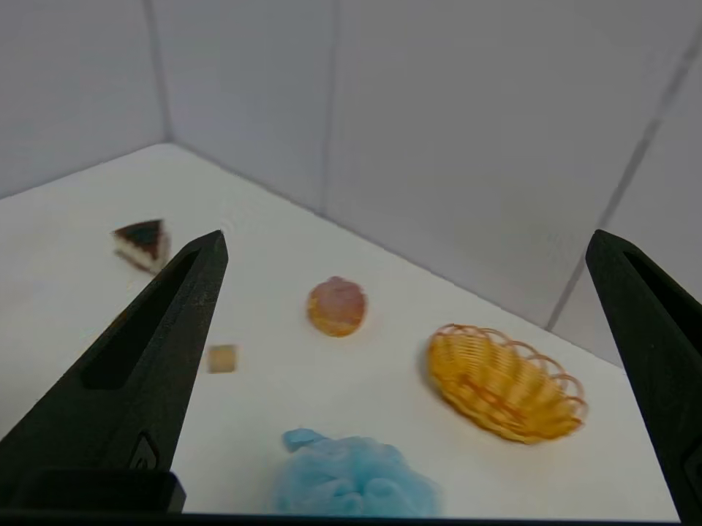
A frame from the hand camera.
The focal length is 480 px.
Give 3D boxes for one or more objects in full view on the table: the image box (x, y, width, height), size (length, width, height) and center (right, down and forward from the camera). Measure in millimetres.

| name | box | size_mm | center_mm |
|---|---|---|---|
| yellow wicker basket | [428, 324, 159, 119] | [189, 139, 48] | [188, 142, 544] |
| small beige block | [208, 345, 28, 28] | [29, 26, 16] | [-151, 112, 557] |

